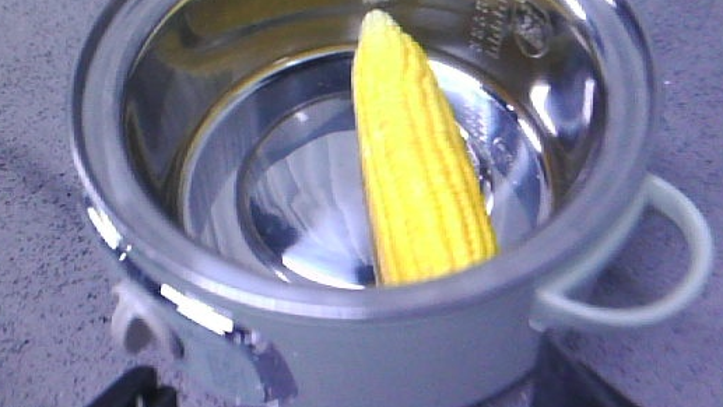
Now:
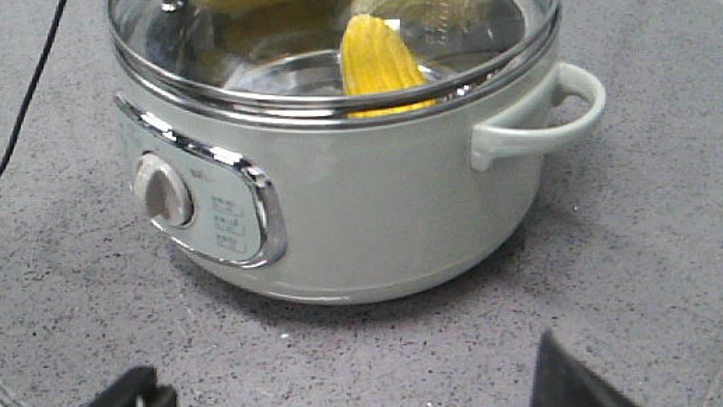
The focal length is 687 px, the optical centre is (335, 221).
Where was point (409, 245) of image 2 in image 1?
[443, 391]
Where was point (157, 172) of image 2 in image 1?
[138, 316]
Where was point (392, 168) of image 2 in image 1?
[430, 345]
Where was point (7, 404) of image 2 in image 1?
out of view
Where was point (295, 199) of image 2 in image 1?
[308, 368]
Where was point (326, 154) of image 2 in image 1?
[347, 340]
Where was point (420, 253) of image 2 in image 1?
[455, 393]
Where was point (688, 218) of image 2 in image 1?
out of view
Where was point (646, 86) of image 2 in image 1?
out of view
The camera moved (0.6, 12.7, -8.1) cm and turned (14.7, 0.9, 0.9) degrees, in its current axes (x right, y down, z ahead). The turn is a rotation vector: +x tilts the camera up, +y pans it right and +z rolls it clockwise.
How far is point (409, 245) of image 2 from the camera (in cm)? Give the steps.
Match in image 1: (443, 391)
Lens distortion: small
With the camera's turn undone = (443, 391) rotated by (-14.7, -0.9, -0.9) degrees = (447, 593)
Parallax in y = 593 - 245 = 348 px
Pixels from centre = 593 - 221 = 372 px
Depth = (focal length * move down - pixels from centre * move ahead) / parallax = (687 * 12.7 - 372 * (-8.1)) / 348 = (8724.9 - (-3013.2)) / 348 = 11738.1 / 348 = 33.7 cm
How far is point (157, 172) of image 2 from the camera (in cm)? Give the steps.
Match in image 1: (138, 316)
Lens distortion: small
With the camera's turn undone = (138, 316) rotated by (-14.7, -0.9, -0.9) degrees = (114, 511)
Parallax in y = 511 - 172 = 339 px
Pixels from centre = 511 - 221 = 290 px
Depth = (focal length * move down - pixels from centre * move ahead) / parallax = (687 * 12.7 - 290 * (-8.1)) / 339 = (8724.9 - (-2349)) / 339 = 11073.9 / 339 = 32.7 cm
